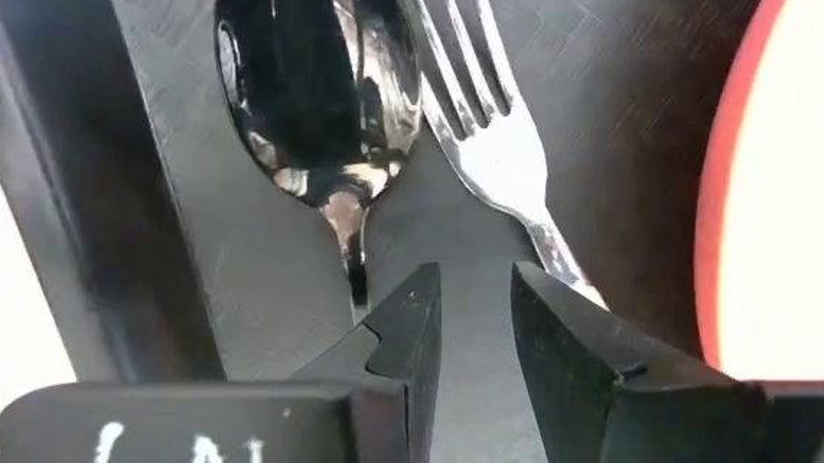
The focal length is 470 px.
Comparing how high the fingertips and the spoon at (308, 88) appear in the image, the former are lower.
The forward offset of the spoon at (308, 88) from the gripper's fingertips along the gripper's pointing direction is 10 millimetres.
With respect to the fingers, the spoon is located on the left.
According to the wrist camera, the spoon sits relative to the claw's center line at 45 millimetres up.
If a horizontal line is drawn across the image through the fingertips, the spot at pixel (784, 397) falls below it.
